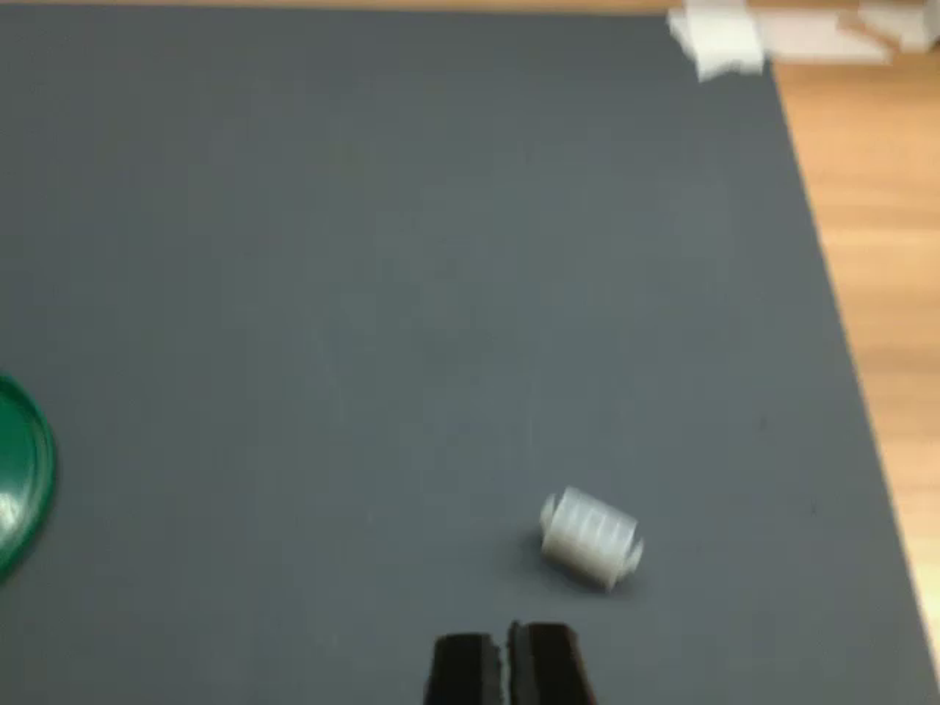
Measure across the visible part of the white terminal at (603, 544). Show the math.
True size ~ 3.2 cm
Endpoints: (542, 511), (638, 563)
Size in the image = sqrt((638 - 542)**2 + (563 - 511)**2) = 109 px
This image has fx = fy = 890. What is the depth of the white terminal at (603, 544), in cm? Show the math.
Distance from the camera = focal length * true size / size in the image = 890 * 3.2 / 109 = 26.1 cm
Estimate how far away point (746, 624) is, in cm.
26.9
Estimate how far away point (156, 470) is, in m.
0.29
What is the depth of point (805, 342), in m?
0.33
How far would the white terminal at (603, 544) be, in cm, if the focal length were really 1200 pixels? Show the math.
Distance from the camera = focal length * true size / size in the image = 1200 * 3.2 / 109 = 35.2 cm
